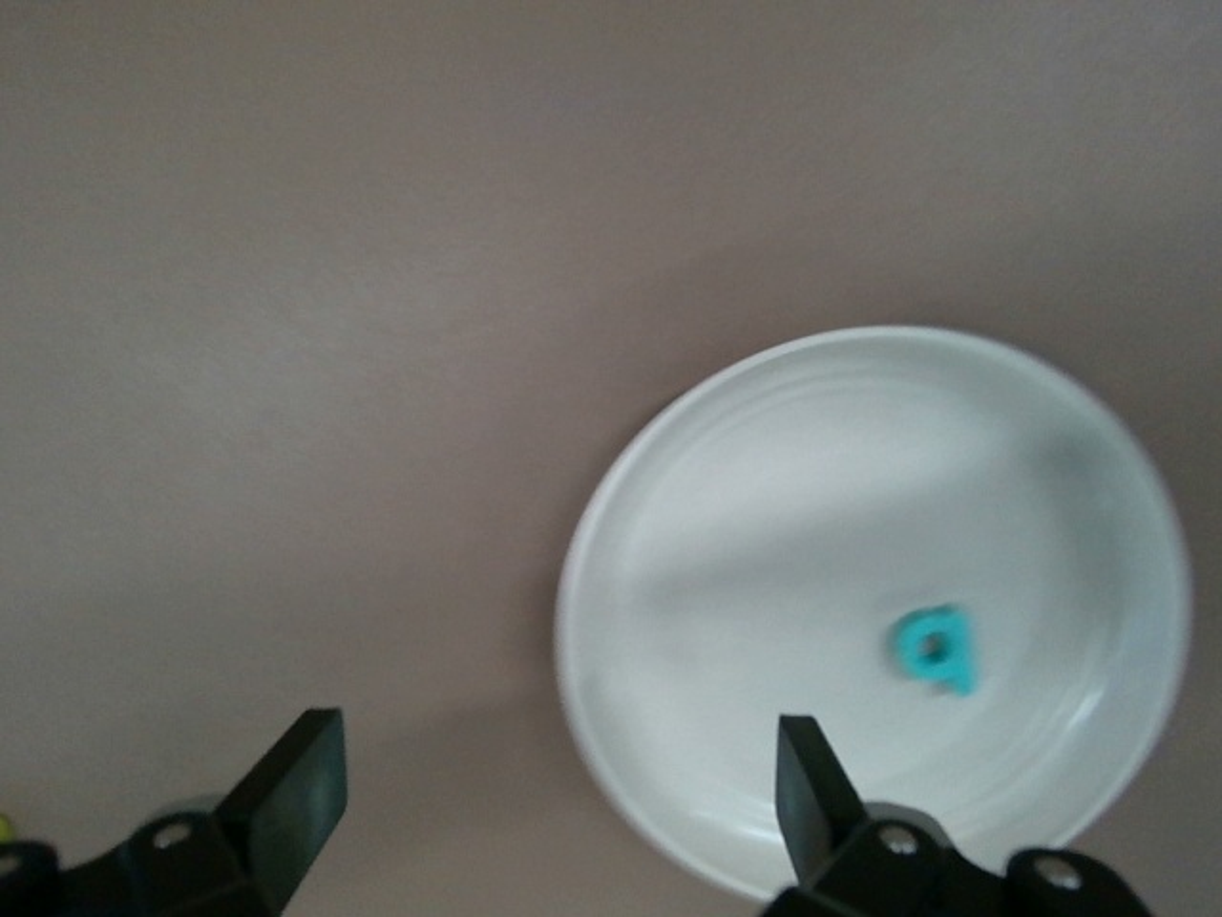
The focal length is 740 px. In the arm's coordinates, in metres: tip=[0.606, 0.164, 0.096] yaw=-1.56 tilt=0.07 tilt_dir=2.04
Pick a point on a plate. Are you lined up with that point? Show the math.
Plate: pixel (898, 535)
Going straight down, the gripper lands at: (595, 606)
Error right in the picture ≈ 0.102 m
Error up in the picture ≈ 0.020 m
Picture right, in the arm's axes = (cos(yaw), sin(yaw)) = (cos(-1.56), sin(-1.56)) = (0.011, -1.000)
Picture up, in the arm's axes = (-sin(yaw), cos(yaw)) = (1.000, 0.011)
Move = error right × picture right + error up × picture up = 0.102 × (0.011, -1.000) + 0.020 × (1.000, 0.011) = (0.021, -0.102) m
Target = tip + move = (0.606, 0.164) + (0.021, -0.102) = (0.627, 0.062) m
Distance to move = √(0.021² + (-0.102)²) = 0.104 m
Lined up (within 0.02 m)? 0.104 ≥ 0.02, so no
